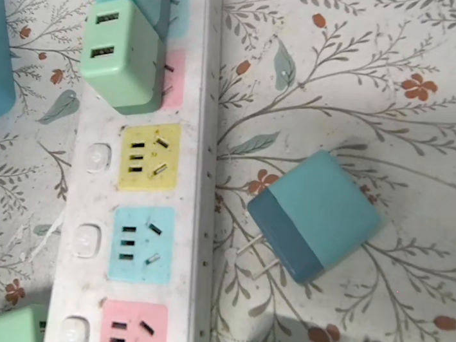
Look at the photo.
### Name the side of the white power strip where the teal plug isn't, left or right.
left

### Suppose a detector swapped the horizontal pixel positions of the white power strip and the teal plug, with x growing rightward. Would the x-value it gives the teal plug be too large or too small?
too small

